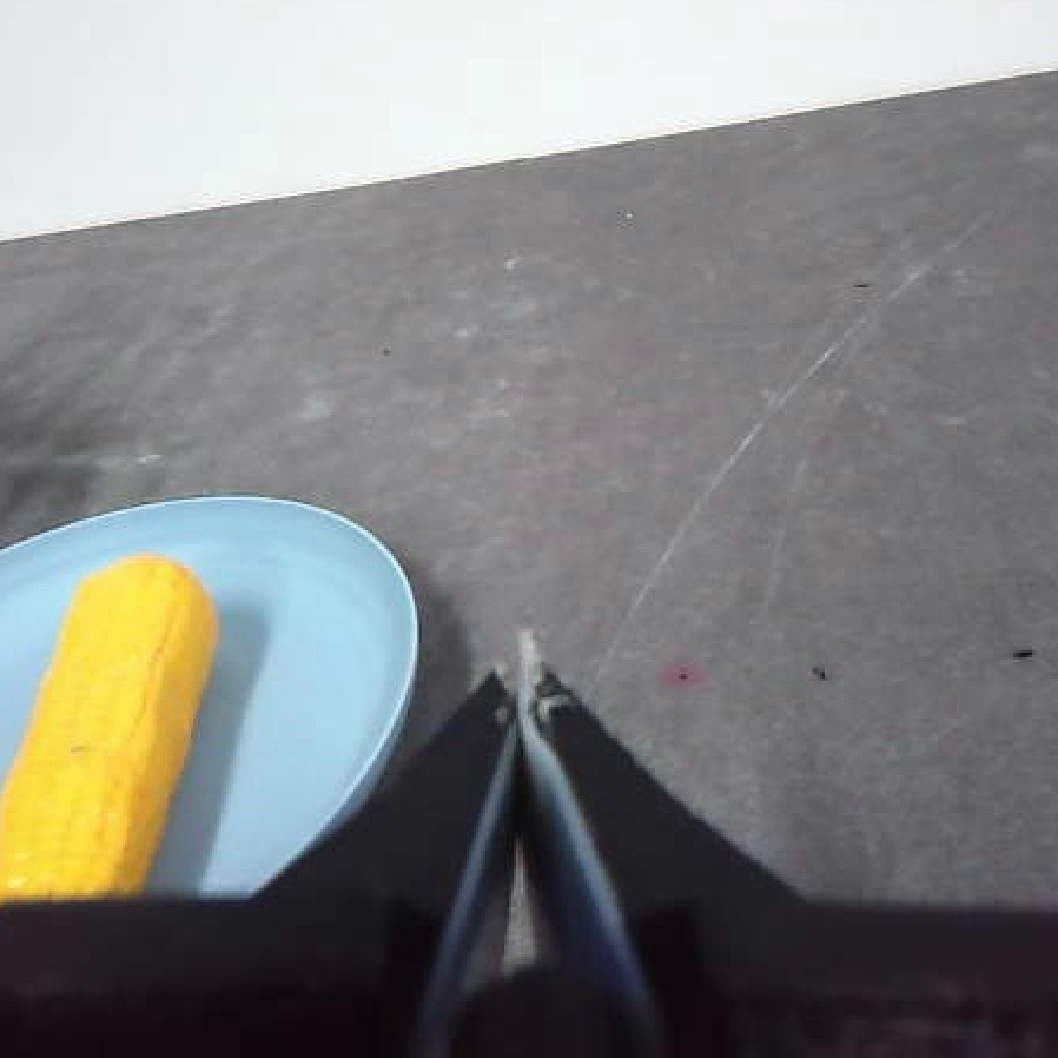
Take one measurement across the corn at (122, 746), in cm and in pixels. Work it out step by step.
Actual size ≈ 4.0 cm
Edge pixels: (30, 715), (182, 766)
Apparent size = √((182 - 30)² + (766 - 715)²) = 160 px
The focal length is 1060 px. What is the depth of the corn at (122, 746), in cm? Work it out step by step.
Distance = focal length × actual size / apparent size = 1060 × 4.0 / 160 = 26.5 cm
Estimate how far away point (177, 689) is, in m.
0.291
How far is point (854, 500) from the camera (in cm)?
34.9
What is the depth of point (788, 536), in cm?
34.0
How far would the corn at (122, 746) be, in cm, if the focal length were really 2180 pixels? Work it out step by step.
Distance = focal length × actual size / apparent size = 2180 × 4.0 / 160 = 54.5 cm
